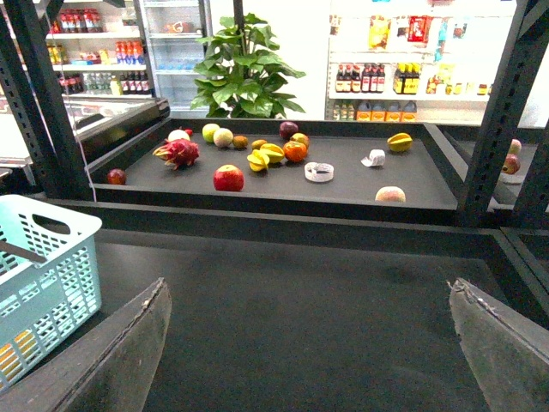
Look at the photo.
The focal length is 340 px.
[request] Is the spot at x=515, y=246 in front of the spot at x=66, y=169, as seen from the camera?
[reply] yep
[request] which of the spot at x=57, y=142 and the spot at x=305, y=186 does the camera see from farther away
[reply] the spot at x=305, y=186
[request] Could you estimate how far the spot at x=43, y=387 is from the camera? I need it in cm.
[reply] 6.0 cm
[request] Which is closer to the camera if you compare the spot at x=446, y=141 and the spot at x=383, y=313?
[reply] the spot at x=383, y=313
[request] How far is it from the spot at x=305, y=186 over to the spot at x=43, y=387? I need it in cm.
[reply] 107.4 cm
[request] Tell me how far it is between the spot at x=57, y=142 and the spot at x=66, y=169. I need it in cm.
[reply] 7.6 cm
